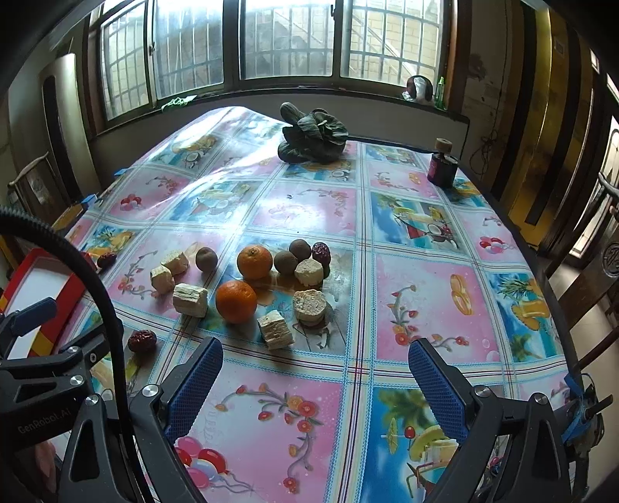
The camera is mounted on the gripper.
the surface at <350, 341> depth from viewpoint = 18 cm
viewer distance to the surface at <387, 130> = 107 cm
the surface at <174, 110> distance to camera = 103 cm
point-to-point distance the surface at <293, 250>–the surface at <486, 405> = 20 cm
estimated depth of the surface at <293, 250> = 23 cm
